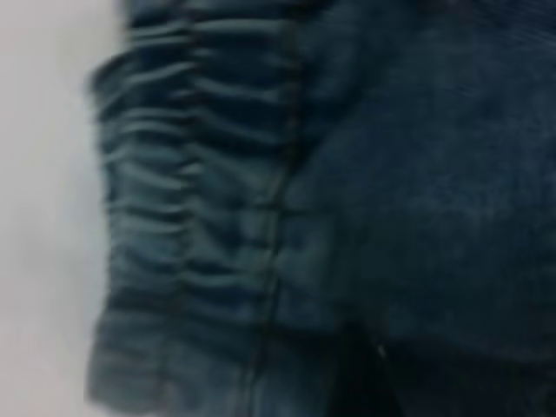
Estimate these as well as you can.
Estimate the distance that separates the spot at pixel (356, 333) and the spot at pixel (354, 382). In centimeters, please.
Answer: Approximately 2.2 cm.
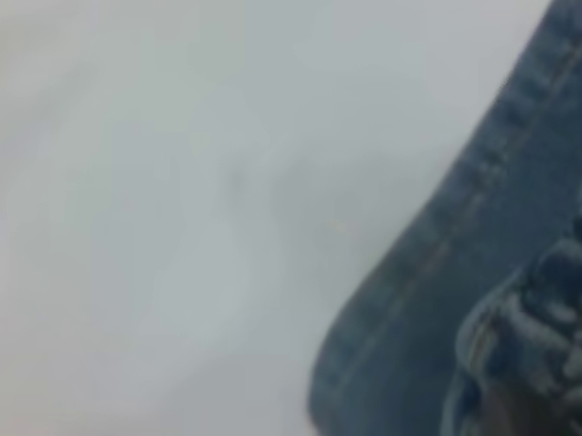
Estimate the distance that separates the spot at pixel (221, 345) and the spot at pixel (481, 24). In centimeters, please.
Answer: Approximately 16.8 cm.
